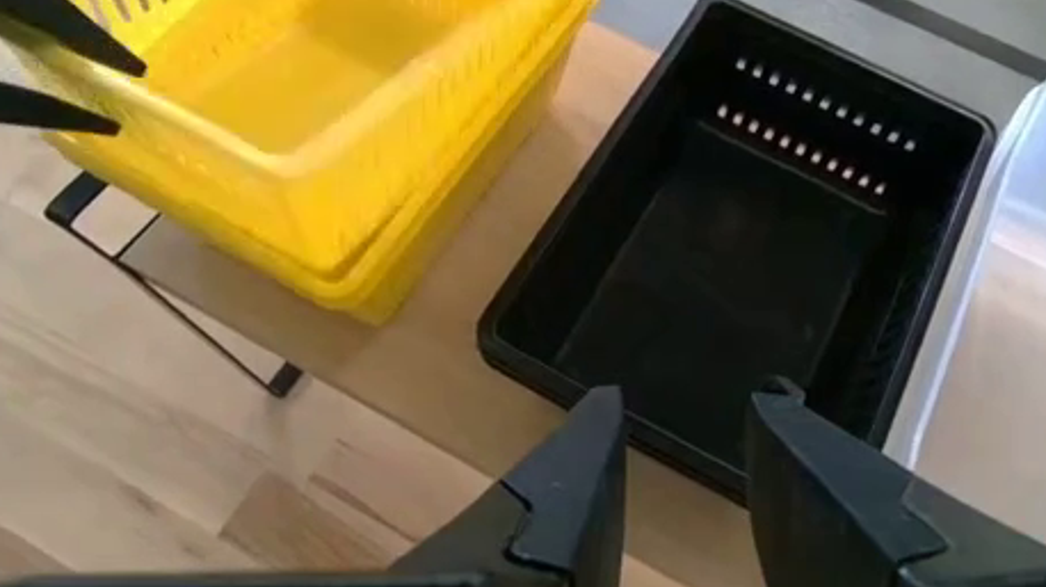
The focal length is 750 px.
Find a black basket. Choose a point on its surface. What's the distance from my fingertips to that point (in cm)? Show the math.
Where the fingertips would meet: pixel (689, 416), depth ~ 10.9 cm
Black basket: pixel (754, 252), depth ~ 28.5 cm
Forward = object depth - fingertip depth = 28.5 - 10.9 = 17.6 cm
Right of the fingertips ~ 4.2 cm
Down from the fingertips ~ -3.3 cm
Total distance = sqrt(forward**2 + right**2 + down**2) = sqrt(17.6**2 + 4.2**2 + (-3.3)**2) = 18.4 cm
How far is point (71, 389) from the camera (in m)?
0.393
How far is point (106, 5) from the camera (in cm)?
22.3
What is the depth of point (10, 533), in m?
0.361
